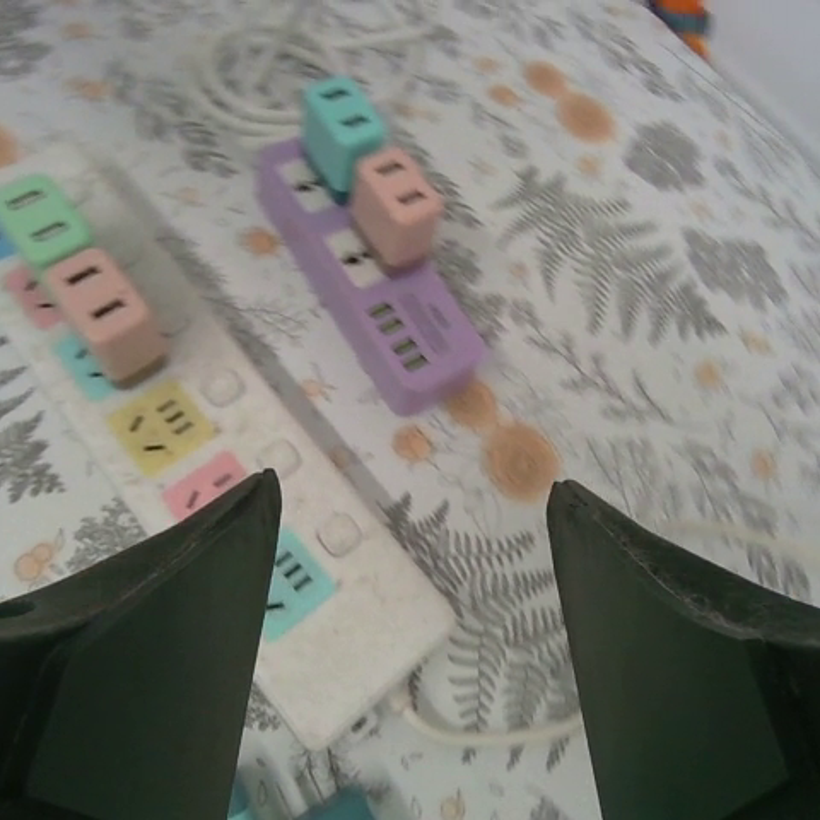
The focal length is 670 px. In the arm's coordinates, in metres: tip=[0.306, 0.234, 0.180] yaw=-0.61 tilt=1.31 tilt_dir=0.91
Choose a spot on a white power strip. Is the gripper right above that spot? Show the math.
White power strip: pixel (354, 619)
Spot straight below the gripper: (351, 595)
Offset right in the image: about 0.001 m
Offset up in the image: about -0.009 m
Image right, in the arm's axes = (cos(yaw), sin(yaw)) = (cos(-0.61), sin(-0.61)) = (0.820, -0.573)
Image up, in the arm's axes = (-sin(yaw), cos(yaw)) = (0.573, 0.820)
Move = offset right * image right + offset up * image up = 0.001 * (0.820, -0.573) + (-0.009) * (0.573, 0.820) = (-0.004, -0.008) m
Target = tip + move = (0.306, 0.234) + (-0.004, -0.008) = (0.302, 0.226) m
Length of the move = sqrt((-0.004)^2 + (-0.008)^2) = 0.009 m
Lined up (within 0.02 m)? 0.009 < 0.02, so yes
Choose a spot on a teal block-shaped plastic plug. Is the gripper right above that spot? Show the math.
Teal block-shaped plastic plug: pixel (38, 217)
Spot straight below the gripper: (351, 595)
Offset right in the image: about -0.135 m
Offset up in the image: about 0.131 m
Image right, in the arm's axes = (cos(yaw), sin(yaw)) = (cos(-0.61), sin(-0.61)) = (0.820, -0.573)
Image up, in the arm's axes = (-sin(yaw), cos(yaw)) = (0.573, 0.820)
Move = offset right * image right + offset up * image up = -0.135 * (0.820, -0.573) + 0.131 * (0.573, 0.820) = (-0.036, 0.185) m
Target = tip + move = (0.306, 0.234) + (-0.036, 0.185) = (0.270, 0.419) m
Length of the move = sqrt((-0.036)^2 + 0.185^2) = 0.188 m
Lined up (within 0.02 m)? 0.188 >= 0.02, so no
